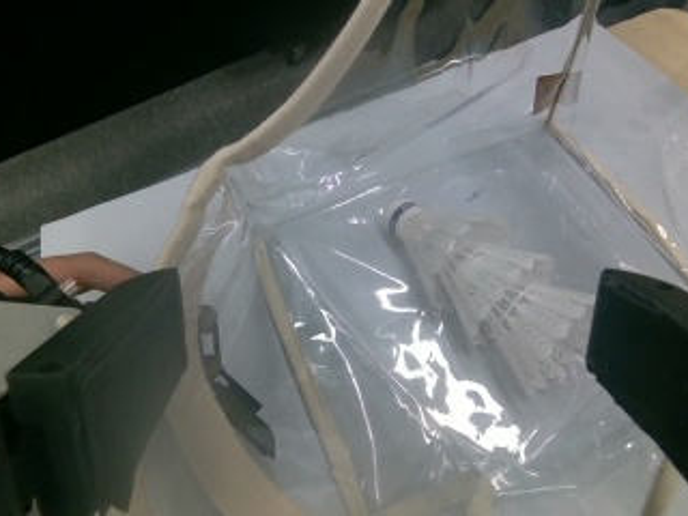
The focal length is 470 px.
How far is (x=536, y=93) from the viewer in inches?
12.79

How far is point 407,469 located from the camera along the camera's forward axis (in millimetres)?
242

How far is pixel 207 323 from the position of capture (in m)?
0.205

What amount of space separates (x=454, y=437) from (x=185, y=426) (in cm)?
14.9

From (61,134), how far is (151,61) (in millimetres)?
345

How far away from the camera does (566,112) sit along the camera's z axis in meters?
0.337

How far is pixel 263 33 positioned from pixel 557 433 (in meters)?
1.370

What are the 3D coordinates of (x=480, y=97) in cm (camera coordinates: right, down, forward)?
(10.7, -12.5, 36.4)

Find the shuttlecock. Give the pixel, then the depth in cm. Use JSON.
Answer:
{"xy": [491, 291], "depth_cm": 24.5}

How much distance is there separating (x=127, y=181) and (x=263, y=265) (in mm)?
1137

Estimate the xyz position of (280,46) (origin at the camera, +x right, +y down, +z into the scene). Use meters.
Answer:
(-0.190, -0.637, 1.400)

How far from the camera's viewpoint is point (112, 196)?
1.272m

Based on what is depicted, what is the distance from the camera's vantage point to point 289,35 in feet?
4.528

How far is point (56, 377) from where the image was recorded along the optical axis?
0.056m

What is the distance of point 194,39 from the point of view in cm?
127.6

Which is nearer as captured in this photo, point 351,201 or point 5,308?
point 5,308

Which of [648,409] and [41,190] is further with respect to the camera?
[41,190]

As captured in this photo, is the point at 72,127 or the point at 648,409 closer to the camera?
the point at 648,409
